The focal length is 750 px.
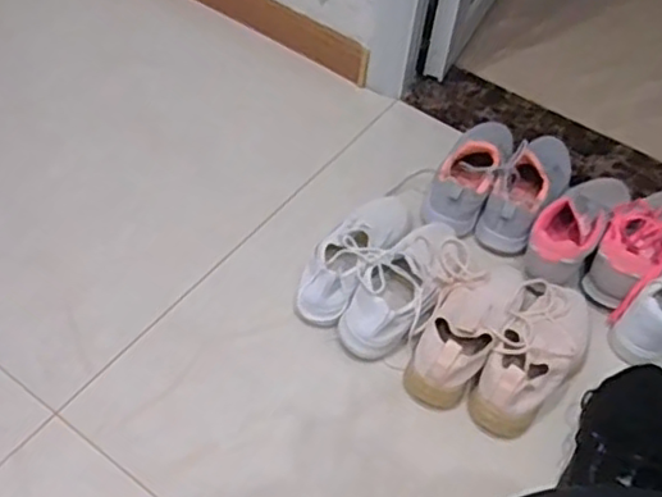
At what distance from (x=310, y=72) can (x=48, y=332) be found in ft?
2.163

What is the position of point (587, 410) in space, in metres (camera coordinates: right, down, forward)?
(0.312, 0.198, 0.915)

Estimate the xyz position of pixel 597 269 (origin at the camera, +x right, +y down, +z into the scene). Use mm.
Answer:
(368, 29, 1037)

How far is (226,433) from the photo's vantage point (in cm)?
89.1

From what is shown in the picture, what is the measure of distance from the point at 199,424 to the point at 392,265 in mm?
315

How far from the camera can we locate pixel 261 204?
1.139m

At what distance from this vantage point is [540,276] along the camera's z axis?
1020 millimetres

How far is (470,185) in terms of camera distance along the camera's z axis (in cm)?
107.7

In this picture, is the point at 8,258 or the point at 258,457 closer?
the point at 258,457

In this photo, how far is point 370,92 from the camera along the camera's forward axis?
4.293 feet

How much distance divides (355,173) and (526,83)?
16.25 inches

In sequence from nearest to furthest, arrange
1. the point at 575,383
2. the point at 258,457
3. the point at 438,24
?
the point at 258,457 → the point at 575,383 → the point at 438,24

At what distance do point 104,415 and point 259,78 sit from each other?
2.211 feet

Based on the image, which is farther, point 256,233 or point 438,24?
point 438,24

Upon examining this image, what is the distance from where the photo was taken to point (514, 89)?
1360mm

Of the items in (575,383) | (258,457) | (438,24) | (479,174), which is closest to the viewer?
(258,457)

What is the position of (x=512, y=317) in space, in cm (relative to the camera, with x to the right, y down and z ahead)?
(23.3, 8.8, 96.2)

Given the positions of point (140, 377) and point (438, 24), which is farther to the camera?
point (438, 24)

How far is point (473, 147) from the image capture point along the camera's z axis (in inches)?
43.15

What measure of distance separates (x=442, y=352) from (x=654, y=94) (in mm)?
826

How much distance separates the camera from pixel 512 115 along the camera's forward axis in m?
1.297

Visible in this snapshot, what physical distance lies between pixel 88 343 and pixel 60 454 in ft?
0.487

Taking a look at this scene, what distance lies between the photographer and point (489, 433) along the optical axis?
92.4 centimetres
